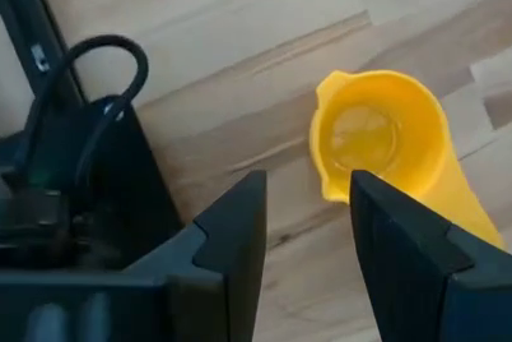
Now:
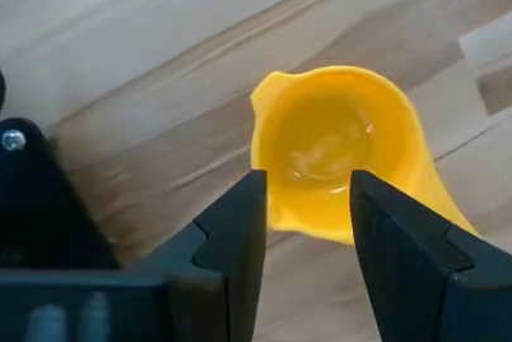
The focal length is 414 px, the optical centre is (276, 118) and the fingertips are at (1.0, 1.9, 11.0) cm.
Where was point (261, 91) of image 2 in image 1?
[324, 86]
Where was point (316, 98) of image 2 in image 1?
[365, 98]
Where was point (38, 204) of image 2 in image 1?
[127, 171]
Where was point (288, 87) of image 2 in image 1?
[345, 85]
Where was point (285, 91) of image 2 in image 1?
[343, 88]
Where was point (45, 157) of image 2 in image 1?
[136, 132]
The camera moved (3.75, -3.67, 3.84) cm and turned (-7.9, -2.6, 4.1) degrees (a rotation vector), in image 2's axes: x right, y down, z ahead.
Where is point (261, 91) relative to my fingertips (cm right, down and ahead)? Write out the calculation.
In image 1: (324, 86)
Lens distortion: small
Corrected for the turn = (324, 86) rotated by (7.9, 2.6, -4.1) degrees = (340, 23)
Shift in x = 340 - 261 = 79 px
Pixels from centre = 340 - 276 = 64 px
Depth = (focal length * move right - pixels from centre * move ahead) / shift = (414 * 3.75 - 64 * 3.84) / 79 = (1552.5 - 245.76) / 79 = 1306.74 / 79 = 16.5 cm
Right of the camera = (x - centre x) * depth / focal length = (261 - 276) * 16.5 / 414 = -0.6 cm
Down from the camera = (y - centre y) * depth / focal length = (91 - 118) * 16.5 / 414 = -1.1 cm
From the fingertips = (right, down, depth) - fingertips = (-0.6, -1.1, 16.5) - (1.0, 1.9, 11.0) = (-1.6, -3.0, 5.5) cm
Between the fingers? no
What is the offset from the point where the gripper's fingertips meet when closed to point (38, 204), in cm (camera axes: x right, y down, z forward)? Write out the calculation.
In image 1: (127, 171)
Lens distortion: small
Corrected for the turn = (127, 171) rotated by (7.9, 2.6, -4.1) degrees = (151, 123)
Shift in x = 151 - 38 = 113 px
Pixels from centre = 151 - 276 = -125 px
Depth = (focal length * move right - pixels from centre * move ahead) / shift = (414 * 3.75 - (-125) * 3.84) / 113 = (1552.5 - (-480)) / 113 = 2032.5 / 113 = 18.0 cm
Right of the camera ~ -10.5 cm
Down from the camera ~ 3.8 cm
From the fingertips = (right, down, depth) - fingertips = (-10.5, 3.8, 18.0) - (1.0, 1.9, 11.0) = (-11.5, 1.9, 7.0) cm
Between the fingers? no
